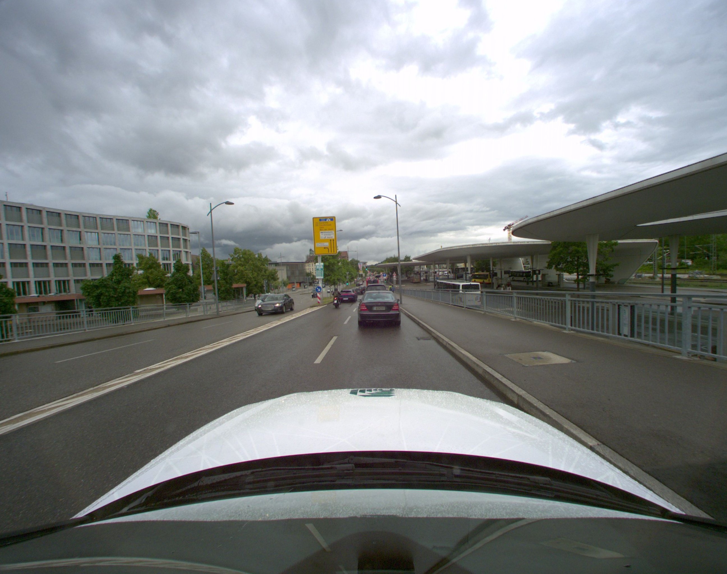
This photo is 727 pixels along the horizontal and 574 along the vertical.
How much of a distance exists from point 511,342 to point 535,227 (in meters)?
14.7

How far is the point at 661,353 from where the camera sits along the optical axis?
13.9m

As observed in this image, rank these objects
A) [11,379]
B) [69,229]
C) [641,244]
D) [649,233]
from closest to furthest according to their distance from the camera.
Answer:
[11,379] → [649,233] → [641,244] → [69,229]

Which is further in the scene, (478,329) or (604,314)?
(478,329)

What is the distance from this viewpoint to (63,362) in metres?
6.68

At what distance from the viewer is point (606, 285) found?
49066mm

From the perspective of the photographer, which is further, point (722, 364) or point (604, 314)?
point (722, 364)

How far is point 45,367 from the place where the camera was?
6248 mm

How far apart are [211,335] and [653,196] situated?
17.5 metres

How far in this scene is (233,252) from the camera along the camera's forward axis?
181ft

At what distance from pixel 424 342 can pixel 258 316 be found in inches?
548

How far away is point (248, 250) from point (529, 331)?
6419cm

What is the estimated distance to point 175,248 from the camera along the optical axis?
77106mm

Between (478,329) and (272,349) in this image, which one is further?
(478,329)

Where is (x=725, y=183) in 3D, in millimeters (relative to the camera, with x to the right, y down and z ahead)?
(11206, -3148, 8537)

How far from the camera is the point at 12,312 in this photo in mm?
10760

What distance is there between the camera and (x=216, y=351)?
678cm

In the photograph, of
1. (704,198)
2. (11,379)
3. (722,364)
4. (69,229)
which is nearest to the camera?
(11,379)

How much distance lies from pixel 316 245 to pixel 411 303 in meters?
11.9

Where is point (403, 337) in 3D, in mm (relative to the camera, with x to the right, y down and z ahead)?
(1026, 1531, 8097)

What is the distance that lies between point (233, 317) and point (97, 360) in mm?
12219

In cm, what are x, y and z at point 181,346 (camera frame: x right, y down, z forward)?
(-553, 178, 803)

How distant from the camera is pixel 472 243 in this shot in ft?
114
